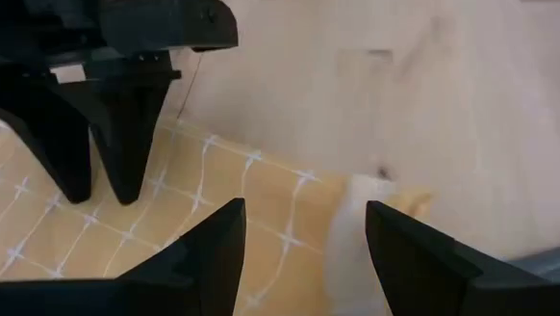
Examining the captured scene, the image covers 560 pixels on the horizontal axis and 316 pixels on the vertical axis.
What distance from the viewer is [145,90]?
0.576ft

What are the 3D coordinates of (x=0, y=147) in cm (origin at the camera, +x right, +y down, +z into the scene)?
(-20.7, -0.7, 22.6)

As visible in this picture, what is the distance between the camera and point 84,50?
14.3 centimetres

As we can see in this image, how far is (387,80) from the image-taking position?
0.21 metres

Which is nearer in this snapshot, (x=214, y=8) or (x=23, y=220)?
(x=214, y=8)

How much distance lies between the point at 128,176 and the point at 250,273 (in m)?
0.09

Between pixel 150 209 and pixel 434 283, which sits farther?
pixel 150 209

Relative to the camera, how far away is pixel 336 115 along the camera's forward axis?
0.654 feet

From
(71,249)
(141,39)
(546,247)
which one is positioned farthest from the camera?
(71,249)

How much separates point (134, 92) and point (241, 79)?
0.260 ft

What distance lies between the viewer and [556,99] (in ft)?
0.60

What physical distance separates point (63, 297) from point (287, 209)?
137 millimetres

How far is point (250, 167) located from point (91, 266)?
10.5 cm

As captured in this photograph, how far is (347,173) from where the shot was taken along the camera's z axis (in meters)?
0.17

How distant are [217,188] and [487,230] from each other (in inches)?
5.64

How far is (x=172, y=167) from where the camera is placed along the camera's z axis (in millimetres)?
195

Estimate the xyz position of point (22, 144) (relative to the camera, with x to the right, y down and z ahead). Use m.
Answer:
(-0.189, -0.010, 0.224)

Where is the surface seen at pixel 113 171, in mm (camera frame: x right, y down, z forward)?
(-94, 7, 173)

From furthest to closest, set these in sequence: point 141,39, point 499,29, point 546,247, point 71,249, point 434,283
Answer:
point 499,29 > point 71,249 > point 546,247 > point 141,39 > point 434,283

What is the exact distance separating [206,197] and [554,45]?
242mm

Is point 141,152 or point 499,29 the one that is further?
point 499,29

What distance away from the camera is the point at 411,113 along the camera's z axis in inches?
7.59

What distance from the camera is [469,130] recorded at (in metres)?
0.18
